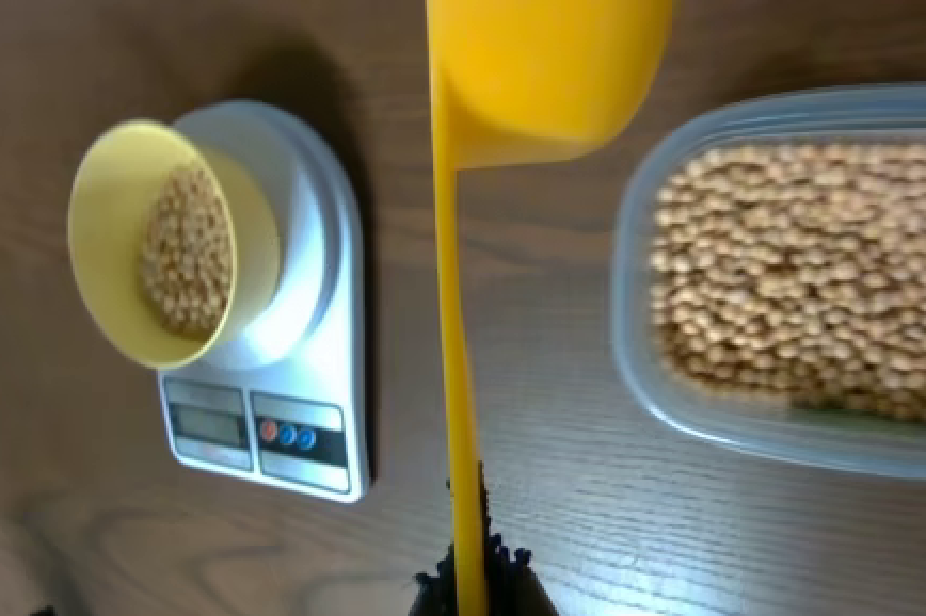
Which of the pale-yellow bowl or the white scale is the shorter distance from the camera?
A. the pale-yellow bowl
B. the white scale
A
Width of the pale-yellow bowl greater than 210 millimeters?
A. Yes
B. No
B
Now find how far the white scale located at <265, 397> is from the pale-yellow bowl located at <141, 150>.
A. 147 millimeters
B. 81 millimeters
A
